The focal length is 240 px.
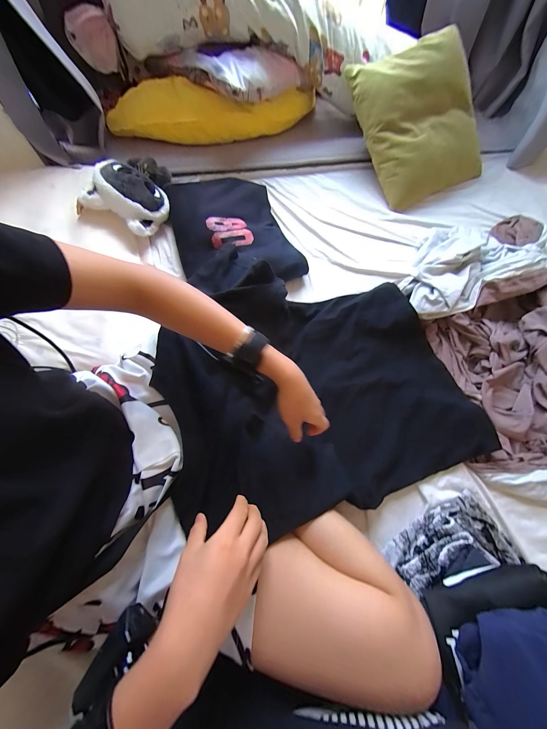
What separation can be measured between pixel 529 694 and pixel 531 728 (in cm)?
2.4

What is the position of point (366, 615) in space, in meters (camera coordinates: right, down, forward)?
(0.110, 0.296, 0.281)

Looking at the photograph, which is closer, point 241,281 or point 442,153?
point 241,281

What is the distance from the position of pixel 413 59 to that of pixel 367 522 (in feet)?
3.939

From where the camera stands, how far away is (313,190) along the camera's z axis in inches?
31.05

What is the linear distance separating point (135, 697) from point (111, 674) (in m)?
0.050

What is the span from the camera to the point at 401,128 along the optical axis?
2.338 feet

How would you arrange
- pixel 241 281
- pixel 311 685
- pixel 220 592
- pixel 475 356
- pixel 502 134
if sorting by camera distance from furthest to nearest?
1. pixel 502 134
2. pixel 475 356
3. pixel 241 281
4. pixel 311 685
5. pixel 220 592

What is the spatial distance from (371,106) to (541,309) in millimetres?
740

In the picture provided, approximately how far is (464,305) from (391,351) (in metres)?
0.201

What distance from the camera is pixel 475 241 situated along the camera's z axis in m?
0.582

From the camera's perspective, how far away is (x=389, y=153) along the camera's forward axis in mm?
719

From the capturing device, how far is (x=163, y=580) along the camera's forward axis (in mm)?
284

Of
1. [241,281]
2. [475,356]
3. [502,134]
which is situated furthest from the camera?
[502,134]

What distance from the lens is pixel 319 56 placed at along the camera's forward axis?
0.702m

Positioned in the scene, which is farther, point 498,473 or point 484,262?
point 484,262

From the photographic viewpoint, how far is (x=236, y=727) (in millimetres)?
263

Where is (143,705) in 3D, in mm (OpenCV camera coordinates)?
(-94, 246, 172)

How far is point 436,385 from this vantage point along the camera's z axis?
0.519m

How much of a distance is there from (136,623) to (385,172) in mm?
1089

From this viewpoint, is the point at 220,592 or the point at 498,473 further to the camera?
the point at 498,473

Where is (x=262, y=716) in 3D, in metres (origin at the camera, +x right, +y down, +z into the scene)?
(-0.013, 0.397, 0.268)

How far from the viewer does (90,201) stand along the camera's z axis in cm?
56.2
